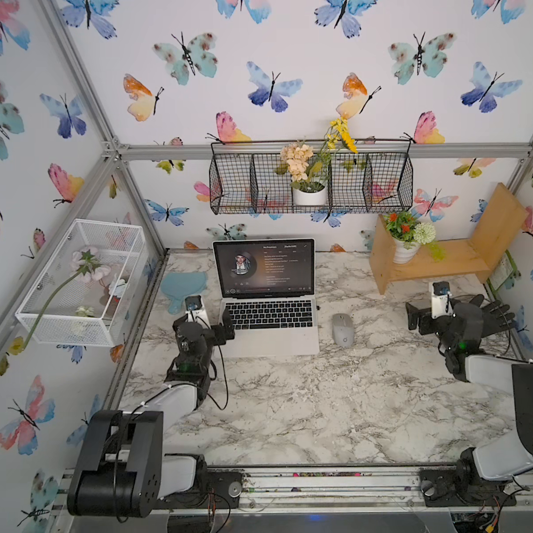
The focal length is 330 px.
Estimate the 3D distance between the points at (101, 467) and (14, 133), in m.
0.66
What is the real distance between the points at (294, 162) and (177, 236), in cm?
59.9
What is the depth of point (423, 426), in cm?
84.9
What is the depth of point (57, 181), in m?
0.78
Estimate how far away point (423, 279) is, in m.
1.15
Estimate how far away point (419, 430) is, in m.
0.84
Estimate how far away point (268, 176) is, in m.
1.00
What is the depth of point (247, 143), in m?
0.97
